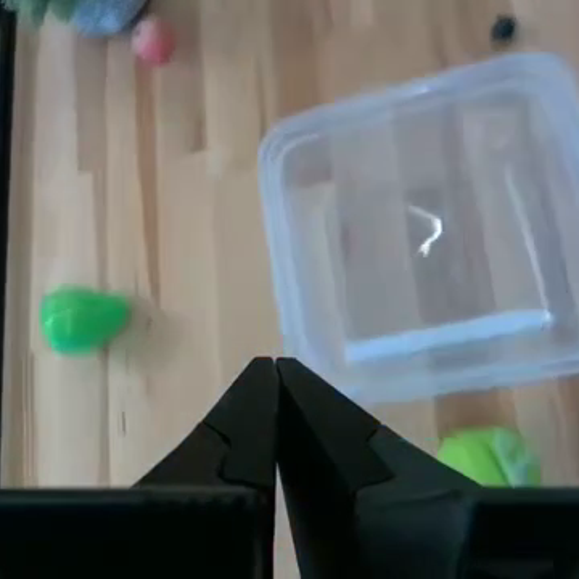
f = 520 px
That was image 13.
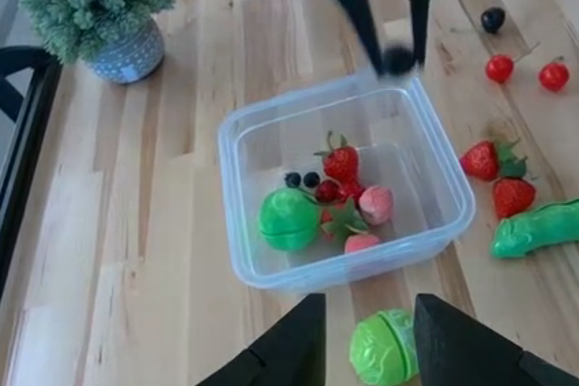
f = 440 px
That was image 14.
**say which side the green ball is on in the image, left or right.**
right

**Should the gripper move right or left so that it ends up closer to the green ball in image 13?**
left

